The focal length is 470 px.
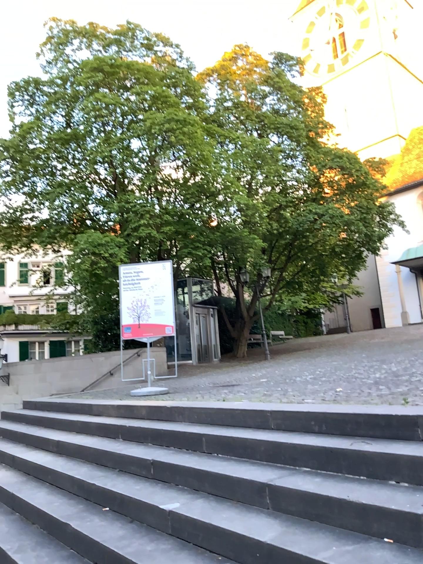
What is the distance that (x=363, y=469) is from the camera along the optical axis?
253cm

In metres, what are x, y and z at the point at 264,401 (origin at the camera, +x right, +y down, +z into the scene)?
(0.46, 1.06, 3.96)

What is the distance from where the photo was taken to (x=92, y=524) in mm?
3094

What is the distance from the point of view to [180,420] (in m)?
4.29

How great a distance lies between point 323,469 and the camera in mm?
2723

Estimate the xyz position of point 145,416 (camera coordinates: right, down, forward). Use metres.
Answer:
(-0.67, 1.45, 4.82)

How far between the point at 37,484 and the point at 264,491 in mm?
2602

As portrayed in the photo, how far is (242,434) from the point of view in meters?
3.36

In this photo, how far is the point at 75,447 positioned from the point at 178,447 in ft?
4.43

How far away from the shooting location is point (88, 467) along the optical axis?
416 cm

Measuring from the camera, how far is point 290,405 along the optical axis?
3.47 meters

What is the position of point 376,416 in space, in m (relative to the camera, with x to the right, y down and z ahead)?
(0.99, 0.84, 2.80)

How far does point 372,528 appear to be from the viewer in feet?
6.91

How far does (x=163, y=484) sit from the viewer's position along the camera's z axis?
332 centimetres
